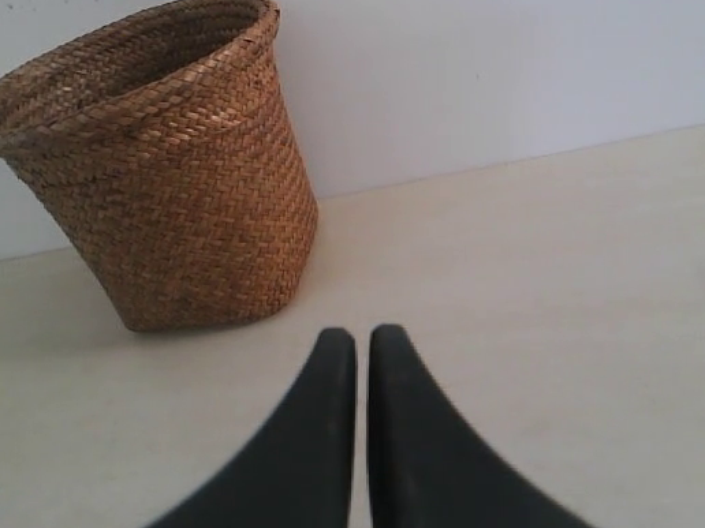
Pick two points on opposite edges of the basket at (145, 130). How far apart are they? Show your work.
True span ~ 31.5 cm
Opposite edges: (108, 25), (168, 327)
Span in pixels = sqrt((168 - 108)**2 + (327 - 25)**2) = 308 px
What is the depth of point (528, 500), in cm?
6.9
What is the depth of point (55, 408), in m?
0.58
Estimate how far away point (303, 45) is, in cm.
68.3
